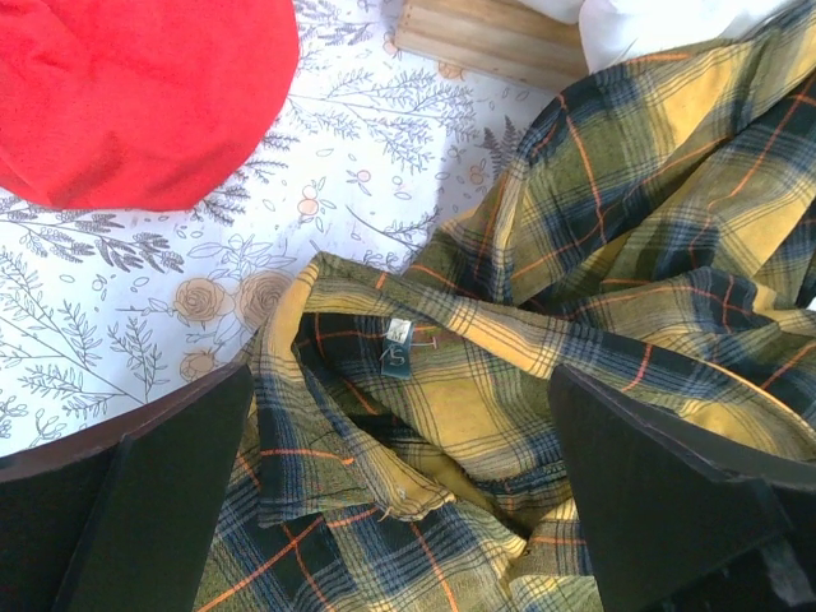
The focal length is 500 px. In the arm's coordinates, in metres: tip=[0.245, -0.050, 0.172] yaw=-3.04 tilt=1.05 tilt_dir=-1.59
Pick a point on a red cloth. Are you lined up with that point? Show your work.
Red cloth: pixel (137, 101)
Where the gripper would land, going straight down: (361, 381)
Offset right in the picture ≈ -0.124 m
Offset up in the picture ≈ 0.152 m
Picture right, in the arm's axes = (cos(yaw), sin(yaw)) = (cos(-3.04), sin(-3.04)) = (-0.995, -0.101)
Picture up, in the arm's axes = (-sin(yaw), cos(yaw)) = (0.101, -0.995)
Move = offset right × picture right + offset up × picture up = -0.124 × (-0.995, -0.101) + 0.152 × (0.101, -0.995) = (0.139, -0.139) m
New position = tip + move = (0.245, -0.050) + (0.139, -0.139) = (0.384, -0.189) m
Distance to move = √(0.139² + (-0.139)²) = 0.197 m
Lined up (within 0.02 m)? 0.197 ≥ 0.02, so no
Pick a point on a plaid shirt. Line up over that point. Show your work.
Plaid shirt: pixel (635, 254)
Where the gripper would land, going straight down: (361, 381)
Offset right in the picture ≈ 0.173 m
Offset up in the picture ≈ 0.081 m
Picture right, in the arm's axes = (cos(yaw), sin(yaw)) = (cos(-3.04), sin(-3.04)) = (-0.995, -0.101)
Picture up, in the arm's axes = (-sin(yaw), cos(yaw)) = (0.101, -0.995)
Move = offset right × picture right + offset up × picture up = 0.173 × (-0.995, -0.101) + 0.081 × (0.101, -0.995) = (-0.164, -0.098) m
New position = tip + move = (0.245, -0.050) + (-0.164, -0.098) = (0.081, -0.148) m
Distance to move = √((-0.164)² + (-0.098)²) = 0.191 m
Lined up before moving (within 0.02 m)? 0.191 ≥ 0.02, so no
